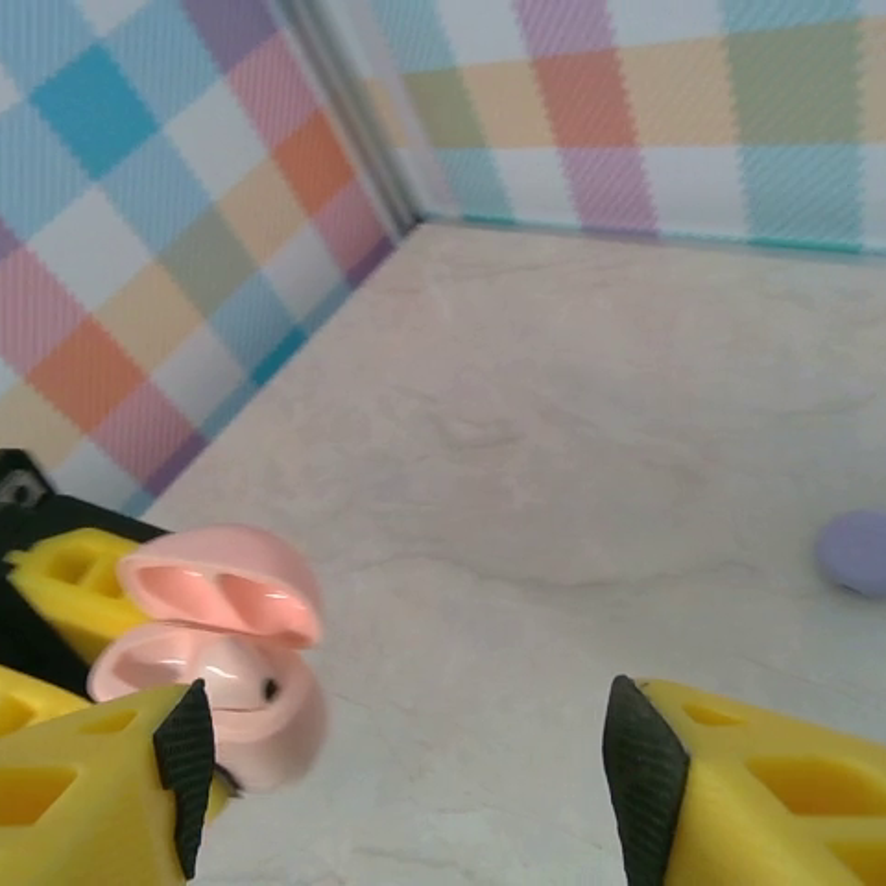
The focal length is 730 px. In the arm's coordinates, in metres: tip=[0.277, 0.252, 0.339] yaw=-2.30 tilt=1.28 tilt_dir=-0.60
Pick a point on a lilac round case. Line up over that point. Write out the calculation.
Lilac round case: at (872, 552)
Going straight down, the gripper lands: below the image
Offset right in the image ≈ 0.141 m
Offset up in the image ≈ 0.196 m
Image right, in the arm's axes = (cos(yaw), sin(yaw)) = (cos(-2.30), sin(-2.30)) = (-0.666, -0.746)
Image up, in the arm's axes = (-sin(yaw), cos(yaw)) = (0.746, -0.666)
Move = offset right * image right + offset up * image up = 0.141 * (-0.666, -0.746) + 0.196 * (0.746, -0.666) = (0.052, -0.236) m
New position = tip + move = (0.277, 0.252) + (0.052, -0.236) = (0.329, 0.016) m
Length of the move = sqrt(0.052^2 + (-0.236)^2) = 0.242 m
Lined up before moving (within 0.02 m)? 0.242 >= 0.02, so no
